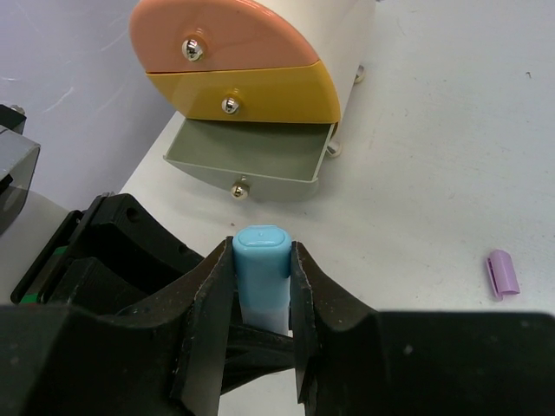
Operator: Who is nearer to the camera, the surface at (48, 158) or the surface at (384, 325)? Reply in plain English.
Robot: Should be the surface at (384, 325).
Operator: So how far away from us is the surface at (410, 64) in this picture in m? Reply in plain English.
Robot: Looks like 0.465 m.
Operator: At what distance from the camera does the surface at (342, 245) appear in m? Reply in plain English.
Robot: About 0.401 m.
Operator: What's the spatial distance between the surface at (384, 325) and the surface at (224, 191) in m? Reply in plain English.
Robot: I get 0.482 m.
